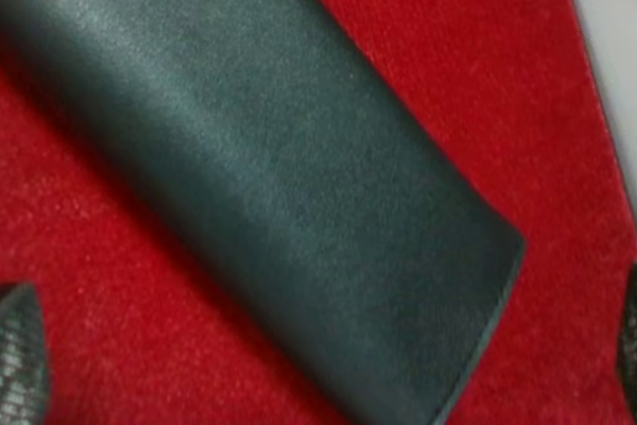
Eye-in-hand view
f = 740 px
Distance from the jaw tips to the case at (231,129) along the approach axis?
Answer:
6.4 centimeters.
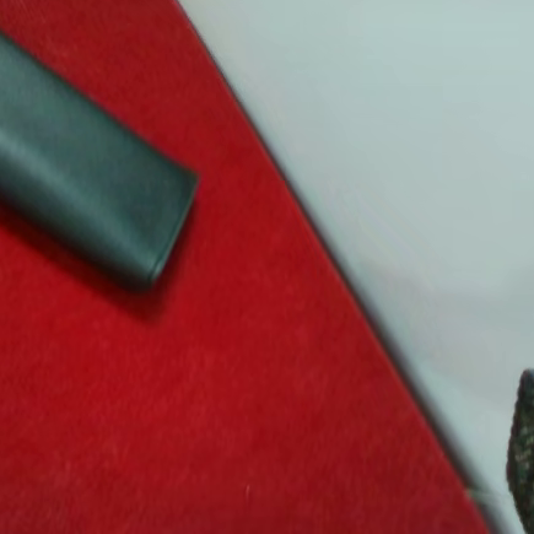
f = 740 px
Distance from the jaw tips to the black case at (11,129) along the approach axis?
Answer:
24.2 centimeters.
